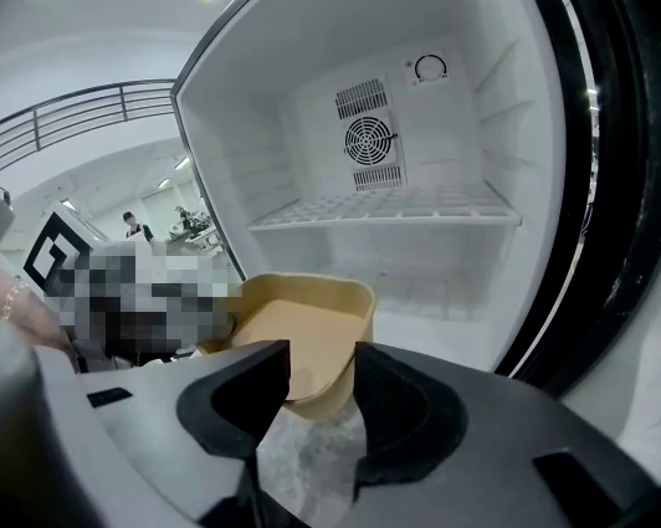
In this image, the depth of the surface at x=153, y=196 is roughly 345.8cm.
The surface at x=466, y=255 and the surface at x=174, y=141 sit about 446.9cm from each other.
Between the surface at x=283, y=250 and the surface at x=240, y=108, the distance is 28.1cm.
